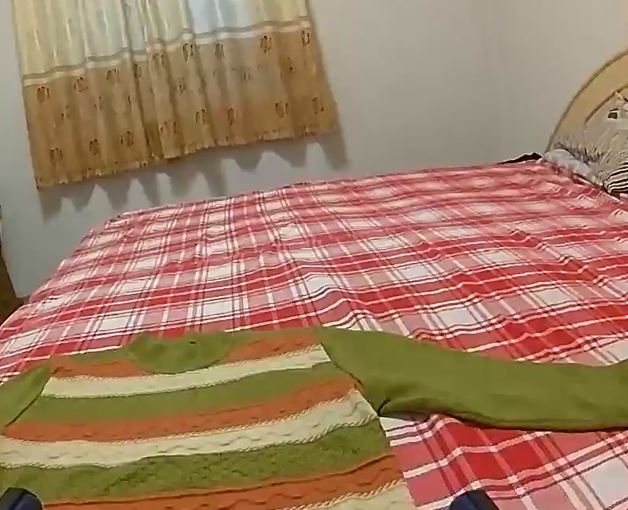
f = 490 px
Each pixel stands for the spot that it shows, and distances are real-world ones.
Question: The point at (426, 218) is how far from the point at (489, 100)?
Answer: about 176.6 cm

Question: Tell me whether the point at (1, 123) is closer to the camera than the point at (489, 100). Write 1 for yes and 0 for no.
Answer: 1

Question: How far does the point at (183, 146) lie from the point of view of this shot?
Answer: about 226.7 cm

